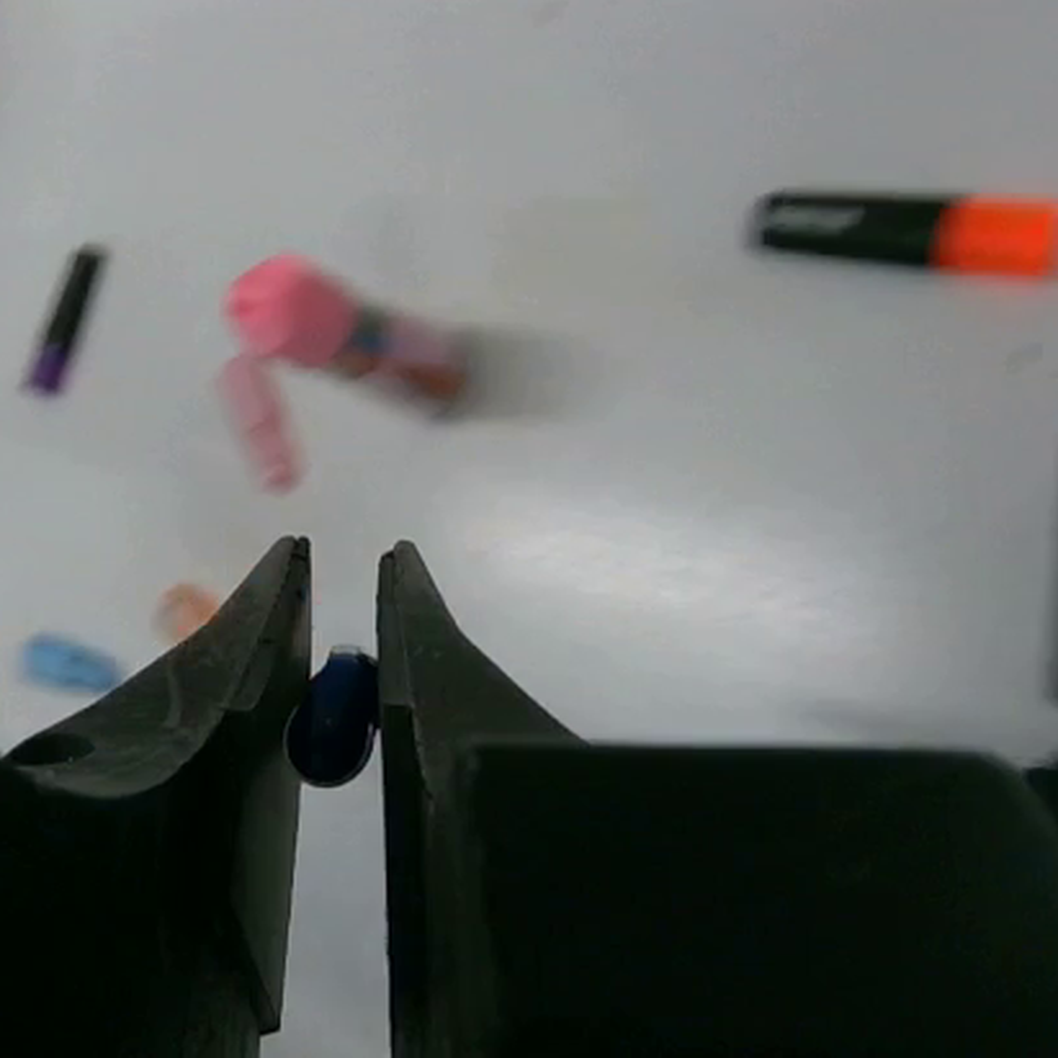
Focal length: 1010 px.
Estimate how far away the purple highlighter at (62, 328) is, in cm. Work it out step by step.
Actual span ≈ 10.7 cm
Edges: (41, 392), (89, 248)
Span in the image = √((89 - 41)² + (392 - 248)²) = 152 px
Depth = focal length × actual span / span in the image = 1010 × 10.7 / 152 = 71.1 cm
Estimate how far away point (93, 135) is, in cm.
73.9
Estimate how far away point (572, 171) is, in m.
0.47
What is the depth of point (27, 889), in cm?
4.6
